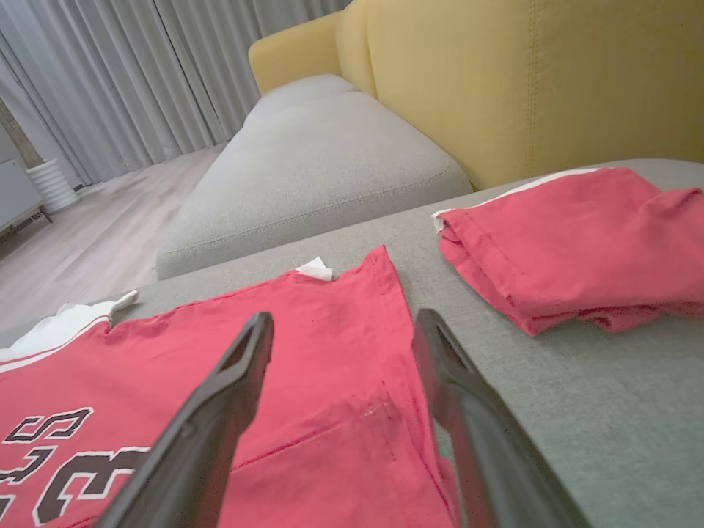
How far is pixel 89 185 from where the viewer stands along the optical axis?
3370mm

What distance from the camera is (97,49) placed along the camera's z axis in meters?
2.947

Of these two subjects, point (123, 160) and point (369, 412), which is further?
point (123, 160)

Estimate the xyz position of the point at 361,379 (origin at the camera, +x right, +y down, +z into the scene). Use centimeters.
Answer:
(0.5, 6.3, 19.2)

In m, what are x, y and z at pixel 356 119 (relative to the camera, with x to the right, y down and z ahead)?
(0.011, -0.354, 0.923)

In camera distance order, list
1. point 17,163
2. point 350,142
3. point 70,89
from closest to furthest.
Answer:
point 350,142 < point 17,163 < point 70,89

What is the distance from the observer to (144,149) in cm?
333.7

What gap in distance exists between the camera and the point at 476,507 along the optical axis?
61mm

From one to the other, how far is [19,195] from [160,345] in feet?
9.525

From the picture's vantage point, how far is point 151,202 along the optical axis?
7.322ft

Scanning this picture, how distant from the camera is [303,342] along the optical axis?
22.7 centimetres

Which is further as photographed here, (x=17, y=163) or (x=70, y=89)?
(x=70, y=89)

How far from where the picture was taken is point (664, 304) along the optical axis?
0.180 m

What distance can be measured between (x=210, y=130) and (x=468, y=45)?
326.6 centimetres

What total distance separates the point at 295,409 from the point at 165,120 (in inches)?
147.36

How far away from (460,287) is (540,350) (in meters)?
0.070

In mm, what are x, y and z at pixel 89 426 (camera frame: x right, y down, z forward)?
(-166, 102, 212)

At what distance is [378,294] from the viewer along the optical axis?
0.254m

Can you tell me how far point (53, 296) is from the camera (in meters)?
1.396

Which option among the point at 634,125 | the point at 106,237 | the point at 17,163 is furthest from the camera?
the point at 17,163

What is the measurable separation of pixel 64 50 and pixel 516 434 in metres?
4.114

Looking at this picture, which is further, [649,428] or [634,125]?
[634,125]

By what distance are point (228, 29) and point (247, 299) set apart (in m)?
3.482
